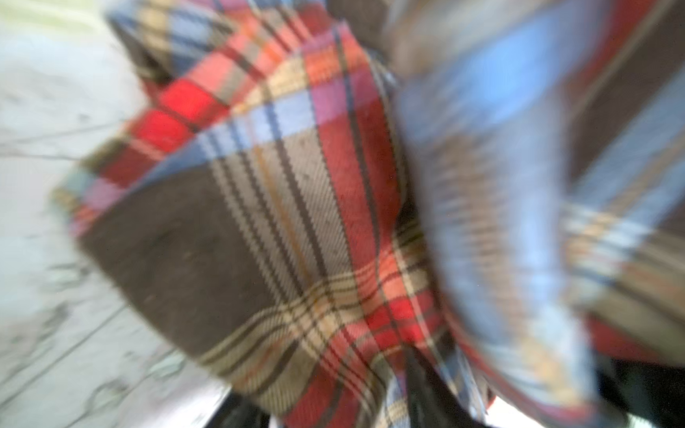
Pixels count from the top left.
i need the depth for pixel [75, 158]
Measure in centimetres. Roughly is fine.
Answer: Somewhere near 7 centimetres.
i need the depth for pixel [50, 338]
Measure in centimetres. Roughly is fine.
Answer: Somewhere near 7 centimetres.
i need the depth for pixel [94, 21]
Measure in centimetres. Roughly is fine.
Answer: Somewhere near 7 centimetres.
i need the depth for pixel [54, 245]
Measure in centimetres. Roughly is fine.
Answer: Somewhere near 7 centimetres.
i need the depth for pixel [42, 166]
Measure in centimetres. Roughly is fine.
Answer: Somewhere near 7 centimetres.
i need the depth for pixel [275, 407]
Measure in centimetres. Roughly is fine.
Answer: Somewhere near 8 centimetres.
